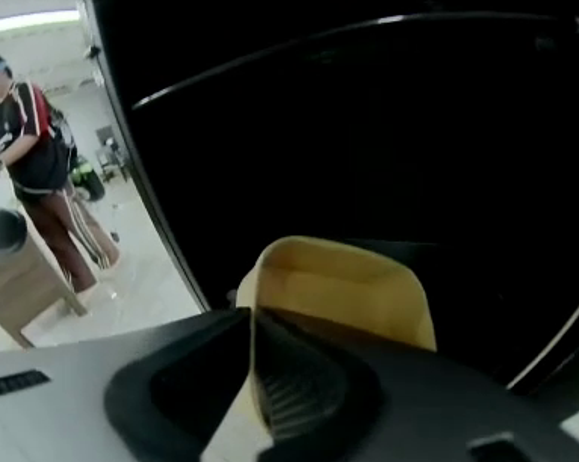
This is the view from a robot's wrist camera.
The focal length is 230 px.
Input: Along the viewing direction, how far away is pixel 92,21? I need it in mm. No need to be exact. Format: JSON
Output: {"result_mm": 98}
Input: At what distance from the camera does pixel 95,67 appear? I need it in mm. No need to be exact. Format: JSON
Output: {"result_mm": 124}
Input: From the camera's viewpoint, is pixel 103,83 closer in than pixel 145,184? Format: JSON
Output: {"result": true}
Input: What distance separates pixel 67,30 from the camera? I need it in mm. No need to be exact. Format: JSON
Output: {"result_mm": 1590}
Input: Pixel 55,59 farther than pixel 103,20 by? I need it in mm. No need to be exact. Format: JSON
Output: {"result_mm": 1894}
Input: Distance of pixel 103,20 relative to pixel 92,21? I need it in mm. No need to be exact. Format: JSON
Output: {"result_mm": 10}
